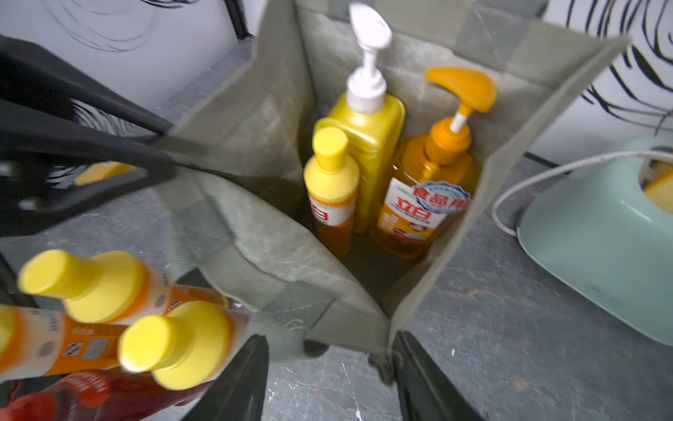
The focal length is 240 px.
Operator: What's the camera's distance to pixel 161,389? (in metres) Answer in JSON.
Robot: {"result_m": 0.237}
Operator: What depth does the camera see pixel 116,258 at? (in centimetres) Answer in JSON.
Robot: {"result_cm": 19.4}
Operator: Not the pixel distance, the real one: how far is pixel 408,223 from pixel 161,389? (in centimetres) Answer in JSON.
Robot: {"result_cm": 31.3}
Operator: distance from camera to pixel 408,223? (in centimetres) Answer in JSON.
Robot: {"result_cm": 29.4}
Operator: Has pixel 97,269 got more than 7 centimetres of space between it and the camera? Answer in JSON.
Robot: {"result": true}
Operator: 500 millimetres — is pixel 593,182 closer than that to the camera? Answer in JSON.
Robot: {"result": true}
